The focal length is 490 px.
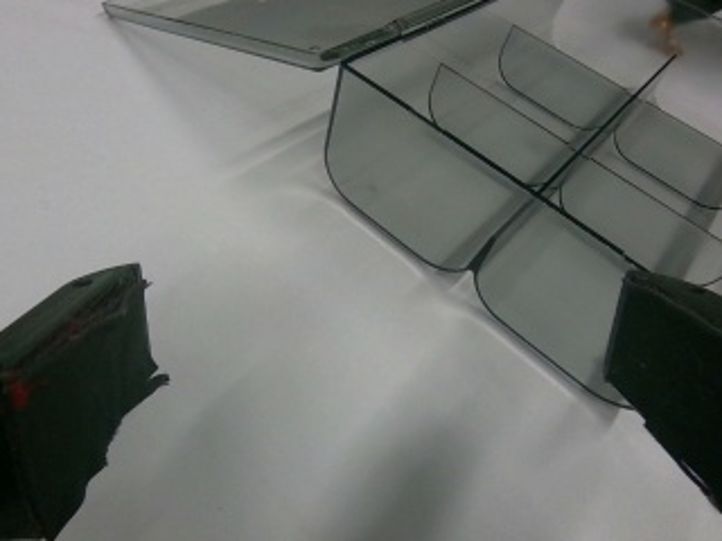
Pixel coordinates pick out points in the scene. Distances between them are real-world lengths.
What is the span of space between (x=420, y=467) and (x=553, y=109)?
0.179m

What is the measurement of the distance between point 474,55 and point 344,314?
132mm

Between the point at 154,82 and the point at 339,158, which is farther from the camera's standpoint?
the point at 154,82

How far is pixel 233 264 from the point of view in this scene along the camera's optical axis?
14.1 cm

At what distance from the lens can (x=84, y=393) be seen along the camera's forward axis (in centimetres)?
6.8

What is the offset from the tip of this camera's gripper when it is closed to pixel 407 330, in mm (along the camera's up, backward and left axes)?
(-10, -28, -10)

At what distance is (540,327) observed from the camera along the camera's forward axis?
0.141 m

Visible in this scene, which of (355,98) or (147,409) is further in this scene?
(355,98)

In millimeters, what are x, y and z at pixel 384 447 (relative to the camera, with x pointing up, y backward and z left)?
(-43, -120, -6)

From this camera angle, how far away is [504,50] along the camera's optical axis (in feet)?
0.729

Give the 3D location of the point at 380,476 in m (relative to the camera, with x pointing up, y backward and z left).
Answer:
(-0.049, -0.116, -0.004)

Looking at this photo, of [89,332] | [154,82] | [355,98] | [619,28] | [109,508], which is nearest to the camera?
[89,332]

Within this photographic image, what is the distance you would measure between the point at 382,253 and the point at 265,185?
0.045 meters

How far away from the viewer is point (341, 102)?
14.0 cm

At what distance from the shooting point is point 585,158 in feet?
0.686

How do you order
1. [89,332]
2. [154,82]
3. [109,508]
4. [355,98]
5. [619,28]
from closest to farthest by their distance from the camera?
[89,332], [109,508], [355,98], [154,82], [619,28]

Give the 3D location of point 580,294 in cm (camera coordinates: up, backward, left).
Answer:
(-0.6, -12.5, -5.5)

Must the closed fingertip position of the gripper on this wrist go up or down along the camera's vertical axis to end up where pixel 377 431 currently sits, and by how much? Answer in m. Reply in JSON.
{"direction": "down", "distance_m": 0.033}

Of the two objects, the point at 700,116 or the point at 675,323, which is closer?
the point at 675,323

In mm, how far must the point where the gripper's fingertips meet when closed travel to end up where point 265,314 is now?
36

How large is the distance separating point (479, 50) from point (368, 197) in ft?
0.319

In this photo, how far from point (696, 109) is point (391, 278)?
0.194 meters

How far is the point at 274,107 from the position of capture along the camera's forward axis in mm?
188

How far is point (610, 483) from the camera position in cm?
12.9

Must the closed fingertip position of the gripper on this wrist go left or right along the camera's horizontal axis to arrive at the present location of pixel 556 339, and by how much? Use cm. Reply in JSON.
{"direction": "right", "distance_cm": 5.1}

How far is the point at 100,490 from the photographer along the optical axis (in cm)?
10.0

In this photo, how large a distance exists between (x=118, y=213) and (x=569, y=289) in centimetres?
12.8
